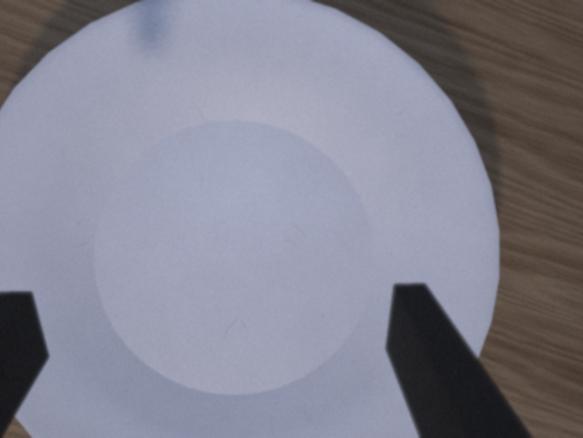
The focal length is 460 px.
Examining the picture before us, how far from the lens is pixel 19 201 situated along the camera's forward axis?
0.530 feet

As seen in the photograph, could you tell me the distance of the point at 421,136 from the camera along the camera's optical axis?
17.0 centimetres

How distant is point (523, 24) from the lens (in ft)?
0.603

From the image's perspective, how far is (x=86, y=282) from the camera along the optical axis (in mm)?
177

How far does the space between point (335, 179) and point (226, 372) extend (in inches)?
3.55

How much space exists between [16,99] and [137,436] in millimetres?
133

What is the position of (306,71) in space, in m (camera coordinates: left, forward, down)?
(-0.005, 0.166, -0.053)

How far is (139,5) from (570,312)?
0.681 feet

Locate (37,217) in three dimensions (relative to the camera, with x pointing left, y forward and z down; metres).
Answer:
(0.094, 0.166, -0.001)

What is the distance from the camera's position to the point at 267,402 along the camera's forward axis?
0.189m

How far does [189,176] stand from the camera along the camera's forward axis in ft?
0.579

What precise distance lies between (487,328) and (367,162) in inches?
3.00

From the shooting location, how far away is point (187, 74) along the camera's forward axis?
0.164m

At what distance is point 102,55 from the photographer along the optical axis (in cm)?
15.5
